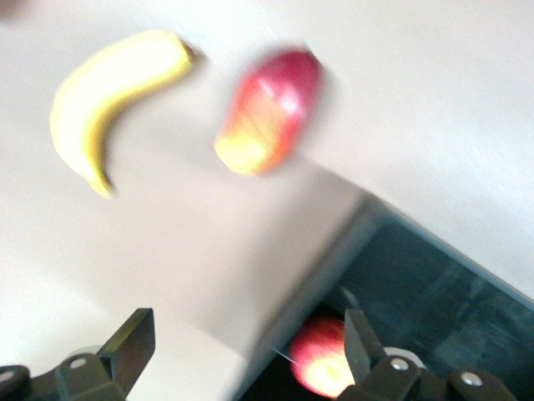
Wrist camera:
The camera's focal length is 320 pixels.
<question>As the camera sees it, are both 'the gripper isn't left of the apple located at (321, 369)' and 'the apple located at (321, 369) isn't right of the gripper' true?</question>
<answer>no</answer>
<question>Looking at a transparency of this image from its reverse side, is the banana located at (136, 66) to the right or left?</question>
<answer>right</answer>
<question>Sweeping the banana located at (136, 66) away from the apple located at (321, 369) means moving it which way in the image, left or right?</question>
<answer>left</answer>
